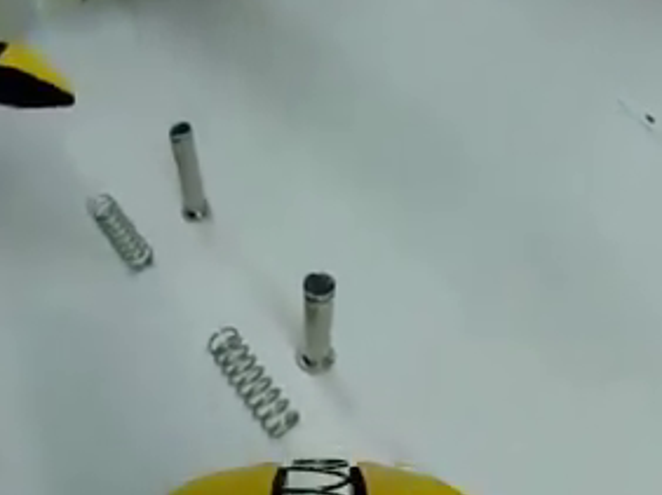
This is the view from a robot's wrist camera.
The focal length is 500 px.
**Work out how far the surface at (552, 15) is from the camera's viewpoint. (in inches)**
The depth is 20.2 in.

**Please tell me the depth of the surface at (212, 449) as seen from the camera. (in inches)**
7.5 in or so.

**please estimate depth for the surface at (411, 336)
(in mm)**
About 231 mm.

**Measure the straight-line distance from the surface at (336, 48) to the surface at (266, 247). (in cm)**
Approximately 22.7 cm.

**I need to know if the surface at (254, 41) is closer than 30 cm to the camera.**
no

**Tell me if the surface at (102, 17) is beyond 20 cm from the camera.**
yes

